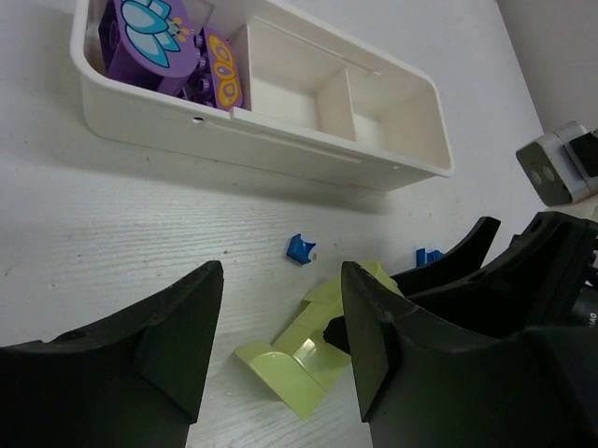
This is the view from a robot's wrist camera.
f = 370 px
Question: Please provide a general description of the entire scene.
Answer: A white compartmented container stands on a pale surface, with purple decorated blocks in one of its sections. Black gripper fingers extend into the foreground near a yellow-green object. Small blue items also lie on the surface.

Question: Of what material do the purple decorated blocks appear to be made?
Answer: Plastic.

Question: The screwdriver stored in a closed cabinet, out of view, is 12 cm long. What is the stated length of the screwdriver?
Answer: The screwdriver is stated to be 12 cm long.

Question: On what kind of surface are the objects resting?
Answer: A pale, flat tabletop.

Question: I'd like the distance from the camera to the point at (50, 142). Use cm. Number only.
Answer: 19

